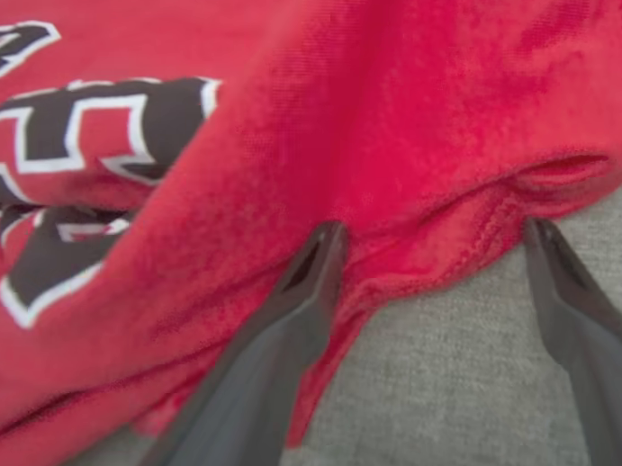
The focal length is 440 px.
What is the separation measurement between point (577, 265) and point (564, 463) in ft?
0.12

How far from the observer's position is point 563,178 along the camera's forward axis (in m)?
0.09

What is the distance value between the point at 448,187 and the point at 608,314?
0.04 meters

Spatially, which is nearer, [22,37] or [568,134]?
[568,134]

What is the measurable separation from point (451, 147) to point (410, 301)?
0.04 metres

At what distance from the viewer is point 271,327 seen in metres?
0.08

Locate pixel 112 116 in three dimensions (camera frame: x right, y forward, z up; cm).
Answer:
(-4.2, 10.5, 2.5)

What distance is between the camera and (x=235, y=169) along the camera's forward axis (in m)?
0.09

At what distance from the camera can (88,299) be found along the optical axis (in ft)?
0.30

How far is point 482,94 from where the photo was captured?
89 mm

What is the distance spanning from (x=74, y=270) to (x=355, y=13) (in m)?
0.07

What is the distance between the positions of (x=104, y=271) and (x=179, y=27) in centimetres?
8.5

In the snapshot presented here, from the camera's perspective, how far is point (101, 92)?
0.362ft

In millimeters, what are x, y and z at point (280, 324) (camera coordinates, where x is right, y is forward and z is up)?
(-5, 80, -15)

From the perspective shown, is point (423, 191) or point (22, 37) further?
point (22, 37)

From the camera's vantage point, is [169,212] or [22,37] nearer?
[169,212]

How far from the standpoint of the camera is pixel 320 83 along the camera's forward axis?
0.290 ft

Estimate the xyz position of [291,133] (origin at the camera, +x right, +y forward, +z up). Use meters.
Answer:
(-0.004, 0.091, 0.020)

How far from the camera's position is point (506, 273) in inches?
3.70

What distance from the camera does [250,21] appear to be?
0.14 meters

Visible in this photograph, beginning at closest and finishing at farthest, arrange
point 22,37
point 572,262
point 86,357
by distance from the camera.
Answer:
1. point 572,262
2. point 86,357
3. point 22,37

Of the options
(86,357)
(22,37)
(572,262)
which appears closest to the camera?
(572,262)

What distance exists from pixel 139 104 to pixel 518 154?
0.08 metres
